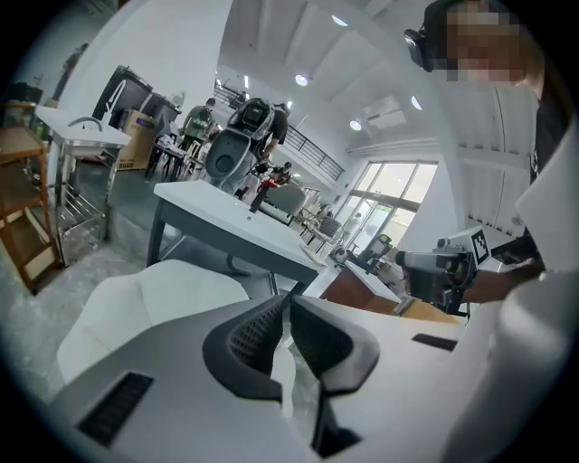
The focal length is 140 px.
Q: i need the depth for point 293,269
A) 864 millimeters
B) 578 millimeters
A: B)
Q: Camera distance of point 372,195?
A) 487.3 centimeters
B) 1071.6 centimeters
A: A)
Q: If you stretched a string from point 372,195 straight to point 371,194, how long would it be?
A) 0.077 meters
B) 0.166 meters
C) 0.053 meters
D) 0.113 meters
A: A)
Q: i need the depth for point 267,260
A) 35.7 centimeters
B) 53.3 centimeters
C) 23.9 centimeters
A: B)
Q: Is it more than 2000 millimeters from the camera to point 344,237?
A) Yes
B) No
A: A)
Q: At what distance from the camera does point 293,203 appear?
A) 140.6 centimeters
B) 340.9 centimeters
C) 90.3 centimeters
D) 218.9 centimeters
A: A)
